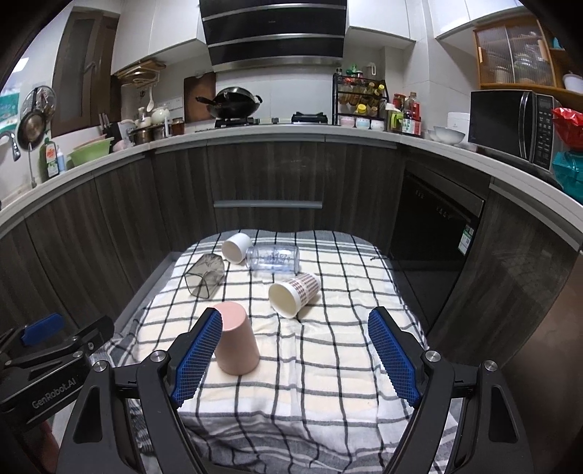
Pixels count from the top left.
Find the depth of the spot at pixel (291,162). 104.0 cm
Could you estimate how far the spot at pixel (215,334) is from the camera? 10.5 cm
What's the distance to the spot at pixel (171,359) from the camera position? 7.3 cm
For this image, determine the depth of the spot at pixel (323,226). 121.1 cm
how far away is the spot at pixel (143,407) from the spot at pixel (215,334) 5.9 cm
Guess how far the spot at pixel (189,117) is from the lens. 137.3 cm
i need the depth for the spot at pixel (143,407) 4.7 cm
